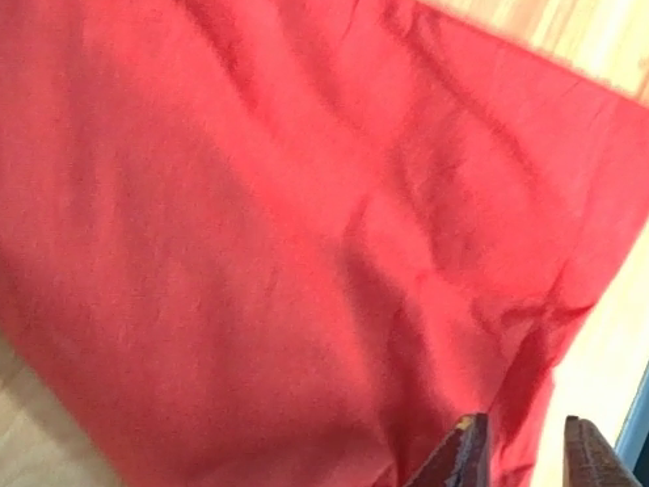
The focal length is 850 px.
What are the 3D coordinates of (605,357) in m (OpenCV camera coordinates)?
(0.083, 0.034, 0.244)

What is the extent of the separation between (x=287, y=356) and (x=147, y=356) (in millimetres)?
27

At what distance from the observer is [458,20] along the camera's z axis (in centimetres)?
17.7

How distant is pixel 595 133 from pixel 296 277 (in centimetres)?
10.4

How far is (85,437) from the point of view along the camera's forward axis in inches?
5.39

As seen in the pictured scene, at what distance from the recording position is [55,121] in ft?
0.41

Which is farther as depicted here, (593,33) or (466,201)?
(593,33)

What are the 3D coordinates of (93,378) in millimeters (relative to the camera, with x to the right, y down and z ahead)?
(-33, 20, 135)

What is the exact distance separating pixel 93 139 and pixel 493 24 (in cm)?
9.3

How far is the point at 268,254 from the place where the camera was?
153mm

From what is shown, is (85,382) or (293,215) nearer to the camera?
(85,382)

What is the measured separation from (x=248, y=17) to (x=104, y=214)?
3.9cm

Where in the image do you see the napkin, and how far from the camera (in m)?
(232,206), 0.147 m

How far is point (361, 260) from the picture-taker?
6.67 inches

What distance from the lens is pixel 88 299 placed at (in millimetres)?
133

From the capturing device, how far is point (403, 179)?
17.5cm

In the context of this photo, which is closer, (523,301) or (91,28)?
(91,28)

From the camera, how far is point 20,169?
12.4 cm
